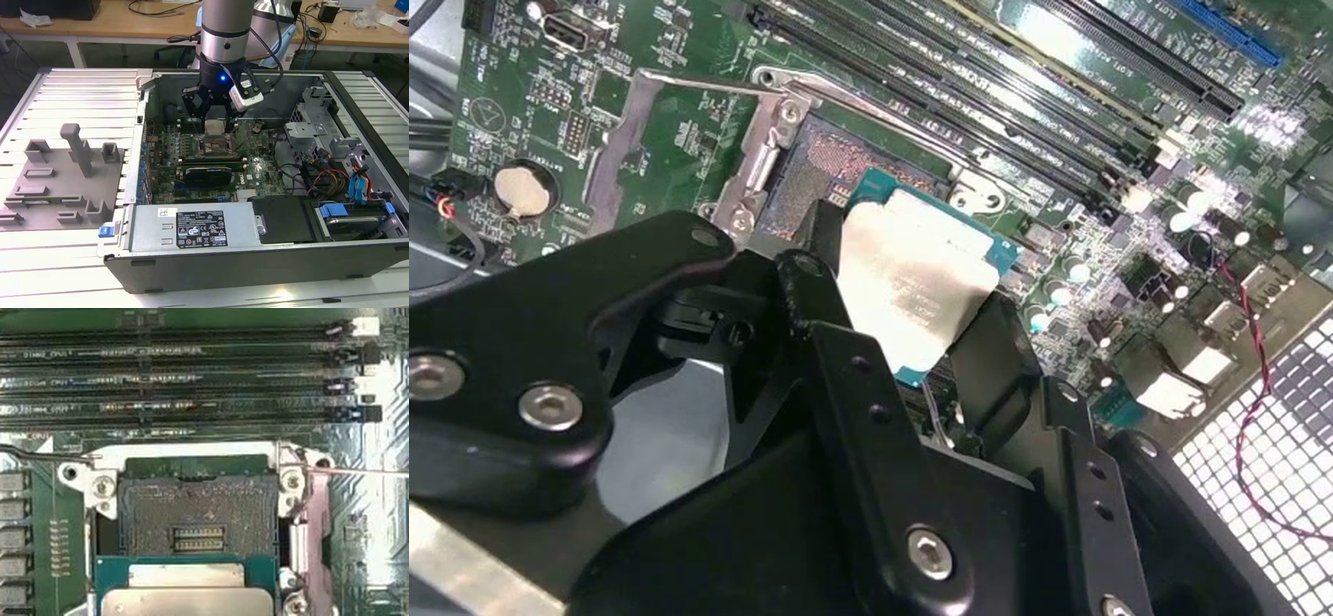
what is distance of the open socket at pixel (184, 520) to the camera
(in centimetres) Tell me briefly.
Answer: 23.3 cm from the camera.
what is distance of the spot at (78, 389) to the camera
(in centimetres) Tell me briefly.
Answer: 22.8 cm from the camera.
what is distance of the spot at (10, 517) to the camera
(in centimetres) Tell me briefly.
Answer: 22.4 cm from the camera.
